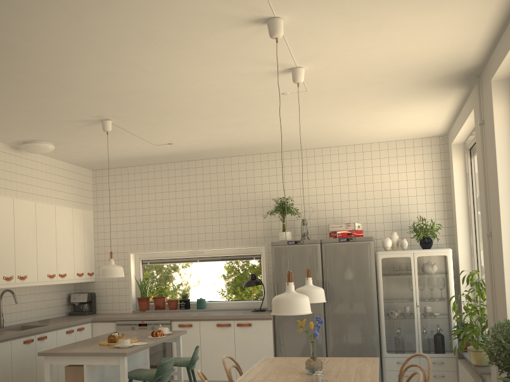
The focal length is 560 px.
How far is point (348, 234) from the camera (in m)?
6.452
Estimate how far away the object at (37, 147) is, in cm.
603.0
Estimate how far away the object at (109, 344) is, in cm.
494.4
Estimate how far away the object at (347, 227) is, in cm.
650.1
